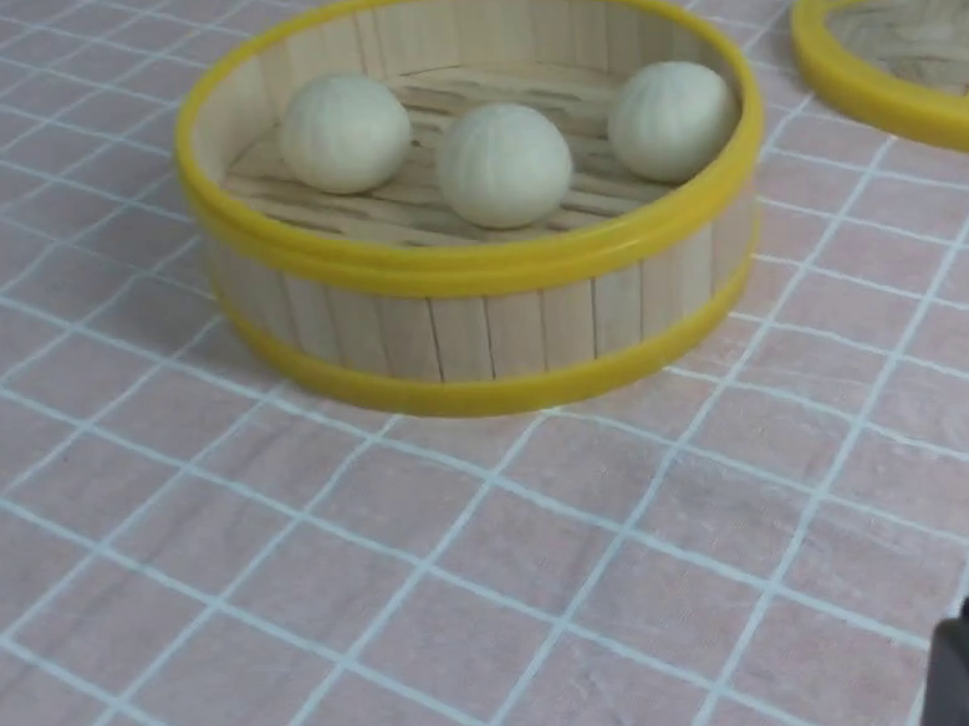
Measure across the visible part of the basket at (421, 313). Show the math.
Actual size ≈ 19.9 cm
Opposite edges: (205, 231), (755, 162)
Size in pixels = sqrt((755 - 205)^2 + (231 - 162)^2) = 554 px
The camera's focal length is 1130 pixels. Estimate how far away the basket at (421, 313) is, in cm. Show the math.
Depth = focal length * actual size / size in pixels = 1130 * 19.9 / 554 = 40.6 cm
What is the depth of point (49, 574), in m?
0.37
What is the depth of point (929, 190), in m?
0.51
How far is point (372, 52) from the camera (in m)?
0.52
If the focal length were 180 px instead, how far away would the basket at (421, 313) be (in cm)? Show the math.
Depth = focal length * actual size / size in pixels = 180 * 19.9 / 554 = 6.5 cm
